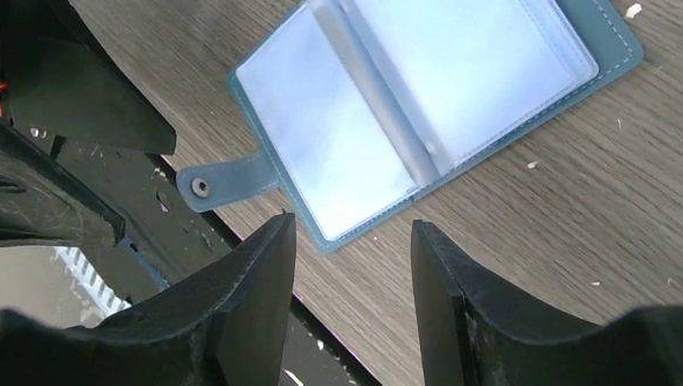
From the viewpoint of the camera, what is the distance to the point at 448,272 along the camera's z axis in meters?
0.098

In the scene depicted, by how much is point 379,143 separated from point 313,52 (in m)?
0.050

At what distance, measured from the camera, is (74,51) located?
8.66 inches

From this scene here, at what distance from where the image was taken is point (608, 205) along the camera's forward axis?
0.175m

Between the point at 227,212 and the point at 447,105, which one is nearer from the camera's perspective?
the point at 447,105

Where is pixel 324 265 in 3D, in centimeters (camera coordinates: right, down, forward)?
(-0.8, 3.5, 24.9)

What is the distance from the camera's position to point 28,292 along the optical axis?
1.354 ft

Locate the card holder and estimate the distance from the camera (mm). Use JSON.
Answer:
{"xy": [431, 68], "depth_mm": 188}

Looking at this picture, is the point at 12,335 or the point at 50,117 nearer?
the point at 12,335

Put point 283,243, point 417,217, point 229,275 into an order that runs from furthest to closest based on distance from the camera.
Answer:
1. point 417,217
2. point 283,243
3. point 229,275

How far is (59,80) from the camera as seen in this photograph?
0.743 ft

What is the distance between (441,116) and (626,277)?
0.089 meters

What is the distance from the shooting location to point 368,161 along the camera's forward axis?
8.33 inches

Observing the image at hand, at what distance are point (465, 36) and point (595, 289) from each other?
105 mm

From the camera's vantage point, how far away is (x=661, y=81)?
0.160 meters

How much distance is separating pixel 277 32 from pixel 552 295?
0.165 meters

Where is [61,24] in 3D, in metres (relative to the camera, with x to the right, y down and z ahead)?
(-0.119, -0.072, 0.214)

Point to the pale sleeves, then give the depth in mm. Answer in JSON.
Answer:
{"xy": [465, 34], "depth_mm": 178}

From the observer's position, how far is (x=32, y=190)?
0.171 meters
